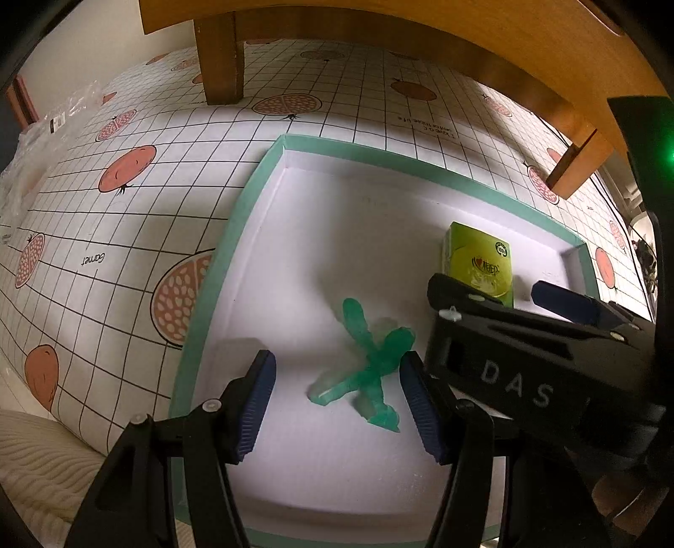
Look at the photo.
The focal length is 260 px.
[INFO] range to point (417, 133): 229 mm.
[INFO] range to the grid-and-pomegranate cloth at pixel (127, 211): 158 mm.
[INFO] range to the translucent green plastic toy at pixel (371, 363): 136 mm.
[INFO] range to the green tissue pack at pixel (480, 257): 142 mm.
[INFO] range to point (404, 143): 218 mm.
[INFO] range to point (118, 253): 145 mm.
